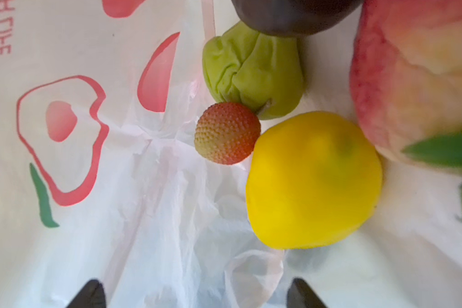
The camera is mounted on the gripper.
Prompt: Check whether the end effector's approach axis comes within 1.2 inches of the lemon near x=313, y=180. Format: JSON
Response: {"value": false}

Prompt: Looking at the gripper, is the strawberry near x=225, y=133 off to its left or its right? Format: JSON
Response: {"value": "right"}

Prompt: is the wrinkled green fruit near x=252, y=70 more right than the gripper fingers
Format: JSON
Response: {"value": true}

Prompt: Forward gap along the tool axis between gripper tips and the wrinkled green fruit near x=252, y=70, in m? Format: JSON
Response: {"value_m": 0.109}

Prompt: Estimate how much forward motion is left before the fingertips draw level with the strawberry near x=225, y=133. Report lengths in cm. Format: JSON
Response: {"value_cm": 9.2}

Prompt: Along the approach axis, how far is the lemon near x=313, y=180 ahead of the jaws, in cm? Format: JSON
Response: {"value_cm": 4.7}

